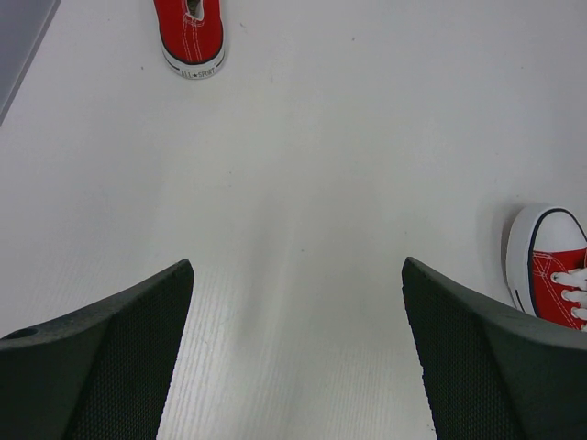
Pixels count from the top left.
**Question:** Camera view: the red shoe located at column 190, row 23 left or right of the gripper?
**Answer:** left

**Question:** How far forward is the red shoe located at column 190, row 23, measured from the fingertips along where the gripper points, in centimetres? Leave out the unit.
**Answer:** 26.6

